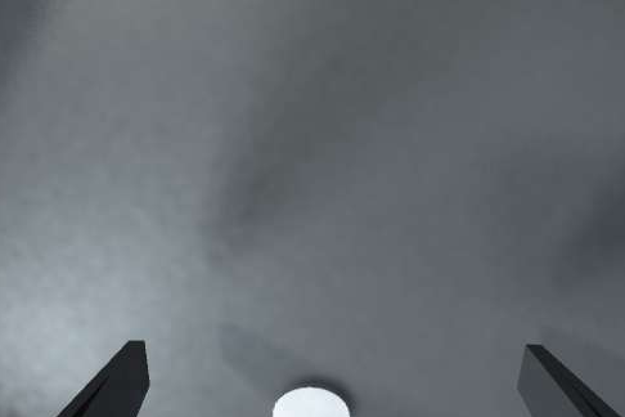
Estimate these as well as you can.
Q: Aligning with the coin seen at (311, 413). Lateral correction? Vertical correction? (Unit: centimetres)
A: 0.5 cm left and 3.2 cm down.
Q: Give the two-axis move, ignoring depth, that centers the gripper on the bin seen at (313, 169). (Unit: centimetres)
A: 0.5 cm left and 3.9 cm up.
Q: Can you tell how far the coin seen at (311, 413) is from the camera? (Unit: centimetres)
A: ~12.3 cm.
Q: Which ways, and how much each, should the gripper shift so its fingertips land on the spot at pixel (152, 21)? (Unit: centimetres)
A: 3.7 cm left, 7.1 cm up and 1.7 cm forward.
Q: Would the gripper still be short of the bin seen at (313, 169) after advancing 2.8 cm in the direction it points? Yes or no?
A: No.
